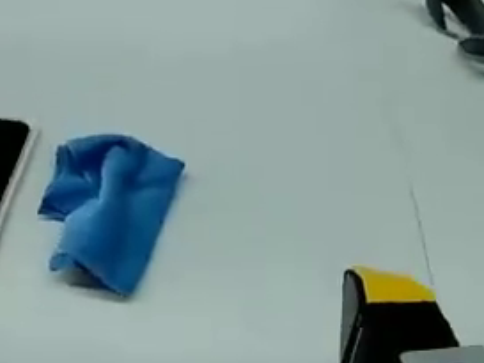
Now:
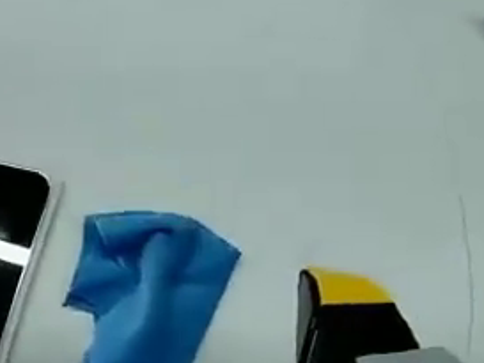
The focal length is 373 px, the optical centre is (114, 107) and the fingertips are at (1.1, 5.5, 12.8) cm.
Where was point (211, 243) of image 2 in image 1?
[160, 159]
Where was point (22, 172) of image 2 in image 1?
[8, 122]
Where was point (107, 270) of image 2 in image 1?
[75, 182]
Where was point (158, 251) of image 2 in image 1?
[116, 160]
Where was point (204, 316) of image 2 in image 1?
[158, 214]
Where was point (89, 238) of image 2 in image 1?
[60, 161]
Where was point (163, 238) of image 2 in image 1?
[120, 150]
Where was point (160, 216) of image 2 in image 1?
[117, 136]
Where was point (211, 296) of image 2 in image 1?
[163, 198]
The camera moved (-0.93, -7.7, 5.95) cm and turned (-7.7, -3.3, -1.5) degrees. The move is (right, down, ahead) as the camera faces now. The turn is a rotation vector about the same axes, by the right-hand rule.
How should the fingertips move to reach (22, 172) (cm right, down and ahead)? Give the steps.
Same point in image 1: (8, 122)
Lens distortion: small
Without the rotation = (8, 122) rotated by (7.7, 3.3, 1.5) degrees = (31, 69)
Disparity in y = 69 - 172 = -103 px
Pixels from centre = 69 - 107 = -38 px
Depth = (focal length · move down - pixels from centre · move ahead) / disparity = (373 · (-7.7) - (-38) · 5.95) / (-103) = (-2872.1 - (-226.1)) / (-103) = -2646 / (-103) = 25.7 cm
Right of the camera ≈ -6.5 cm
Down from the camera ≈ 4.7 cm
From the fingertips = (right, down, depth) - fingertips = (-6.5, 4.7, 25.7) - (1.1, 5.5, 12.8) = (-7.6, -0.8, 12.9) cm
Is that point where the fingertips would close? no
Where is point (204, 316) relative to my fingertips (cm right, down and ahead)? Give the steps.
Same point in image 1: (158, 214)
Lens distortion: too large to triangulate
Depth ≈ 18.2 cm
Right of the camera ≈ 5.1 cm
Down from the camera ≈ 11.8 cm
From the fingertips = (right, down, depth) - fingertips = (5.1, 11.8, 18.2) - (1.1, 5.5, 12.8) = (4.0, 6.3, 5.4) cm
Is that point where the fingertips would close? no
